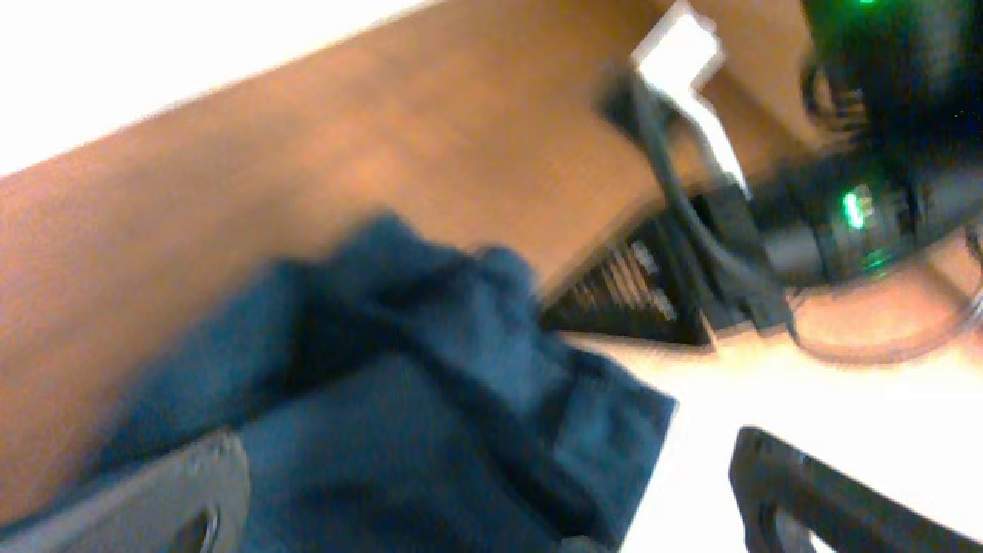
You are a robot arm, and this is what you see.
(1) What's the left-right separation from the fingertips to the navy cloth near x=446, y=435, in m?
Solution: 0.029 left
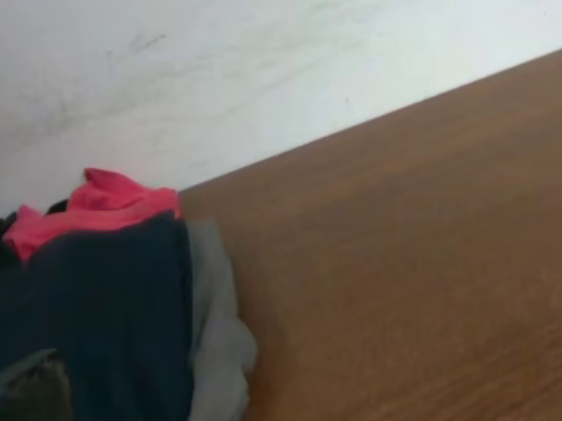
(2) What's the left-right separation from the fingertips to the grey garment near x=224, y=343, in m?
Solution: 0.065 left
